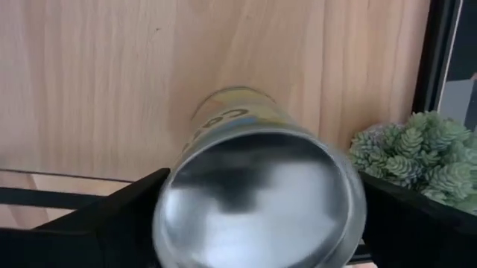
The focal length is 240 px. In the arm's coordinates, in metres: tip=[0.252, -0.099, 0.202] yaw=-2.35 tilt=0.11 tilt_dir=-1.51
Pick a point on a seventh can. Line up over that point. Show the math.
Seventh can: at (257, 196)
Spot straight below the gripper: (259, 176)
Gap right in the image ≈ -0.004 m
Gap up in the image ≈ 0.003 m
Image right, in the arm's axes = (cos(yaw), sin(yaw)) = (cos(-2.35), sin(-2.35)) = (-0.703, -0.711)
Image up, in the arm's axes = (-sin(yaw), cos(yaw)) = (0.711, -0.703)
Move = gap right × image right + gap up × image up = -0.004 × (-0.703, -0.711) + 0.003 × (0.711, -0.703) = (0.005, 0.001) m
Target = tip + move = (0.252, -0.099) + (0.005, 0.001) = (0.257, -0.098) m
Distance to move = √(0.005² + 0.001²) = 0.005 m
Already lined up (within 0.02 m)? 0.005 < 0.02, so yes
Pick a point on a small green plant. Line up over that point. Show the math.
Small green plant: at (406, 152)
Spot straight below the gripper: (259, 176)
Gap right in the image ≈ 0.173 m
Gap up in the image ≈ -0.036 m (as if seen from straight overhead; perspective puts the point's pixel above the landing spot)
Image right, in the arm's axes = (cos(yaw), sin(yaw)) = (cos(-2.35), sin(-2.35)) = (-0.703, -0.711)
Image up, in the arm's axes = (-sin(yaw), cos(yaw)) = (0.711, -0.703)
Move = gap right × image right + gap up × image up = 0.173 × (-0.703, -0.711) + (-0.036) × (0.711, -0.703) = (-0.147, -0.098) m
Target = tip + move = (0.252, -0.099) + (-0.147, -0.098) = (0.105, -0.197) m
Distance to move = √((-0.147)² + (-0.098)²) = 0.177 m
Already lined up (within 0.02 m)? 0.177 ≥ 0.02, so no
